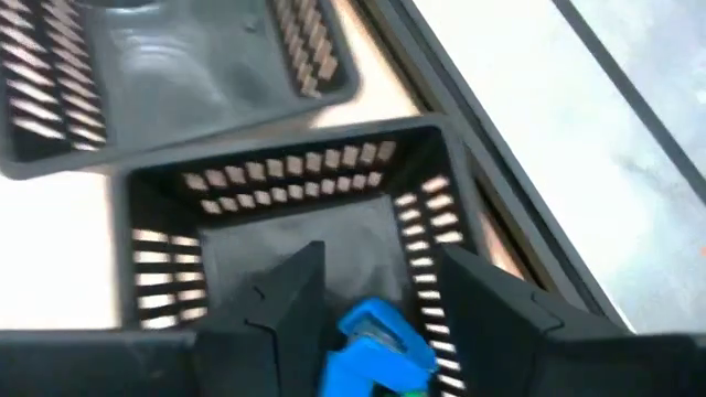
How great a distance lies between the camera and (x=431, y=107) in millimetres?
171

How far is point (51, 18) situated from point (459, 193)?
172mm

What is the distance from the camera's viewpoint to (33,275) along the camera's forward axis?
140 mm

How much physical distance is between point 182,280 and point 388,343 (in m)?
0.080

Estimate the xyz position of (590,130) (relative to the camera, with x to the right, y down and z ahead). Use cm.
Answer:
(13.9, -3.9, 20.6)

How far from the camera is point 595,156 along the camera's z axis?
202 mm

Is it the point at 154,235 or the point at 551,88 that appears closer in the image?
the point at 154,235

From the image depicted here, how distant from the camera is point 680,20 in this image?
0.237m

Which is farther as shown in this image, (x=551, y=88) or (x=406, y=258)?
(x=551, y=88)

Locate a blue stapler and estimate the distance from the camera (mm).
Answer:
(375, 338), 133 mm

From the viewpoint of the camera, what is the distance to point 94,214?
148mm

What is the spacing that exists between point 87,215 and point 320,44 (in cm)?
11.9

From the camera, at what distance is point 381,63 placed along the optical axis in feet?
0.609

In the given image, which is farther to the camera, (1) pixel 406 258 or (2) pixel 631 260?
(2) pixel 631 260

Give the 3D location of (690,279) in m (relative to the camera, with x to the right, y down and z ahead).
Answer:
(0.180, 0.043, 0.188)

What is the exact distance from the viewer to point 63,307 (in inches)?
5.48

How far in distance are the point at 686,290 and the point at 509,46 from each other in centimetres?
16.2

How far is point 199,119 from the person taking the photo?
163 millimetres
